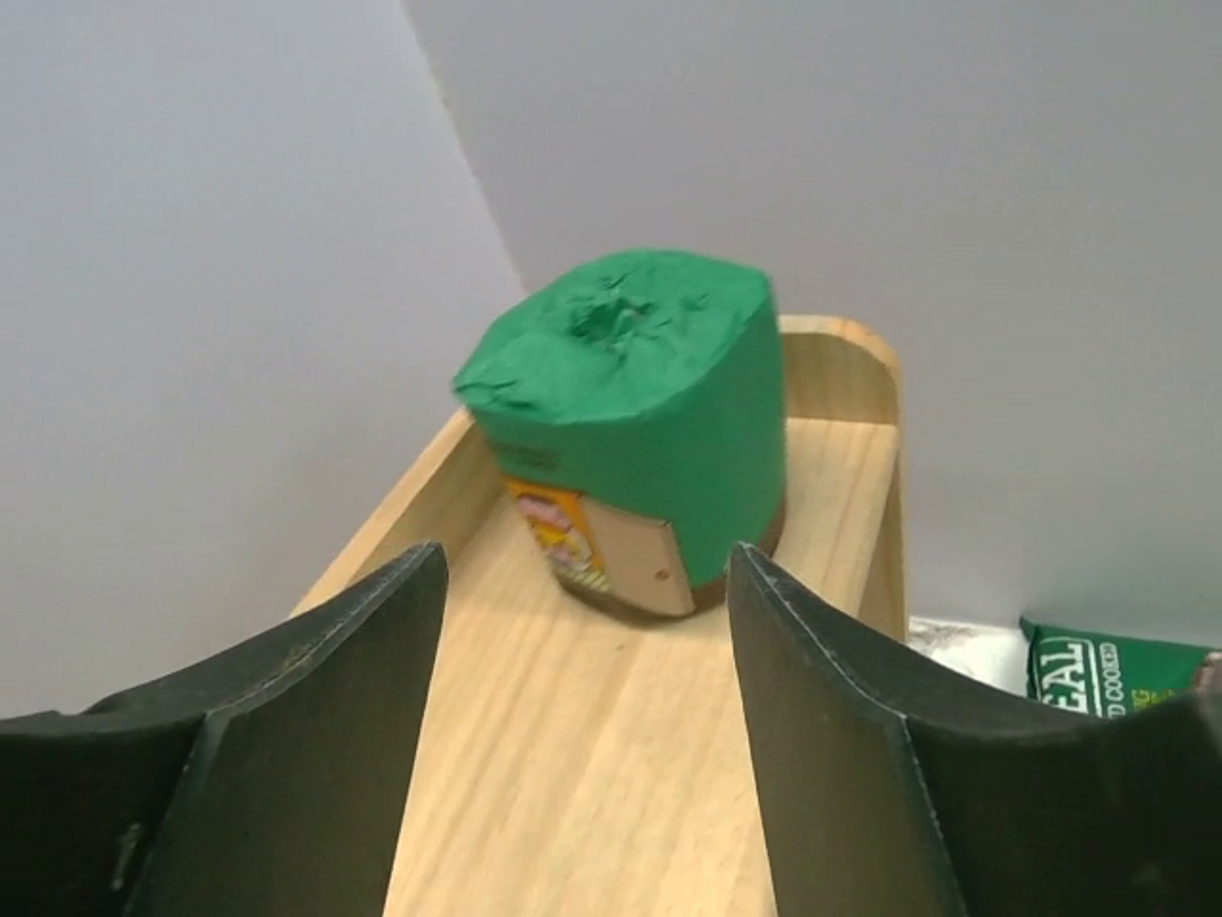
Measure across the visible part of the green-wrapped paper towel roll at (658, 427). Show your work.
Physical size ≈ 11.5 cm
Endpoints: (517, 505), (780, 360)
Size in pixels = √((780 - 517)² + (505 - 360)²) = 300 px
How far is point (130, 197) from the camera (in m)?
0.331
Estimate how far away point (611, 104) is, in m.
0.500
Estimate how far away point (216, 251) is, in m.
0.369
